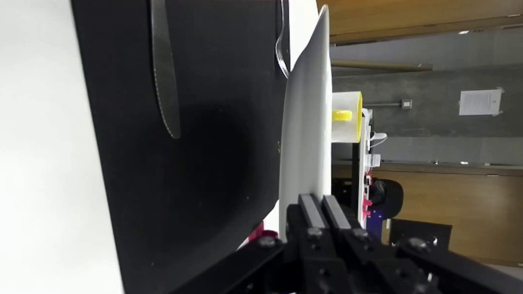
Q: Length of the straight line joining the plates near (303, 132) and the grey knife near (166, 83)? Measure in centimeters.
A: It's about 9.6 cm.
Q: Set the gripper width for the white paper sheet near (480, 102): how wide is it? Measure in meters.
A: Maybe 0.279 m.
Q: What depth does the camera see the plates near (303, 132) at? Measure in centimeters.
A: The plates near (303, 132) sits about 19.8 cm away.
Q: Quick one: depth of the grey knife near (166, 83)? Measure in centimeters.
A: Roughly 22.0 cm from the viewpoint.
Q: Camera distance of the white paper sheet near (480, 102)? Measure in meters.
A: It's about 3.802 m away.
